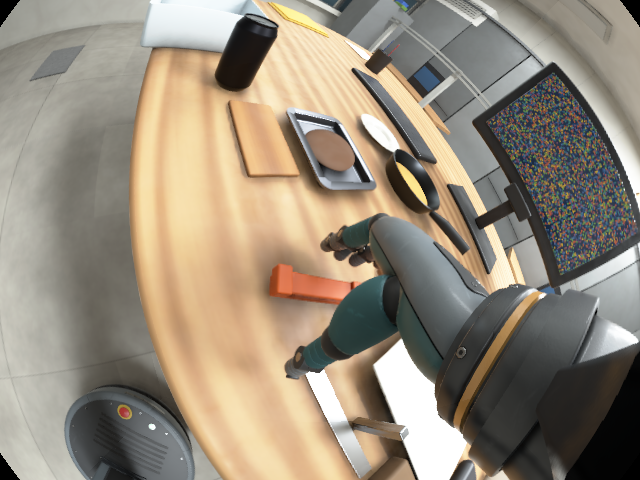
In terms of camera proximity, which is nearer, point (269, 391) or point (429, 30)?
point (269, 391)

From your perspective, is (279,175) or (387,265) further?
(279,175)

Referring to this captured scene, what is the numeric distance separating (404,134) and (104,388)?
1.196m

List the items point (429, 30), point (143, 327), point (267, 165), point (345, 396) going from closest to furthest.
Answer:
point (345, 396) → point (267, 165) → point (143, 327) → point (429, 30)

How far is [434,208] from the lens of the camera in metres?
0.437

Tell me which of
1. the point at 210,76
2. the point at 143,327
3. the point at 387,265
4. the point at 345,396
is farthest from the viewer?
the point at 143,327

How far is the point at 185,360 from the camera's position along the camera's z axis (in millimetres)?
139

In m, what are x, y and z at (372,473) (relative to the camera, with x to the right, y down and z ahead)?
(0.060, 0.268, 0.164)

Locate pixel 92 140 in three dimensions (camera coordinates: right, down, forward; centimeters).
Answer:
(-121.3, -53.1, 72.1)

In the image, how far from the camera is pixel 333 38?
880mm

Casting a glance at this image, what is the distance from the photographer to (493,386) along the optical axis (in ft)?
0.126

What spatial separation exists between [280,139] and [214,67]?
0.206m

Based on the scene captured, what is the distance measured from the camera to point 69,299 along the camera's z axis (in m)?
0.492

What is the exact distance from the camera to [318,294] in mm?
205

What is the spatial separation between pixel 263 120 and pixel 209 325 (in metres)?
0.264

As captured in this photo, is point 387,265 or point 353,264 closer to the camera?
point 387,265

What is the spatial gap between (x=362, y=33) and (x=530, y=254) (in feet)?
10.746

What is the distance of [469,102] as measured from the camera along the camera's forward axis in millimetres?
2100

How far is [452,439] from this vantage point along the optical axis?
0.749 feet

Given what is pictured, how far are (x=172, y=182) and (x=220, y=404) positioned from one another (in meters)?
0.202

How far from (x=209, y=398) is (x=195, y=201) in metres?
0.174

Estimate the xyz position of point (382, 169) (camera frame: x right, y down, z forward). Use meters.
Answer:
(0.123, -0.138, 0.429)

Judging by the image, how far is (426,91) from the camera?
2300mm
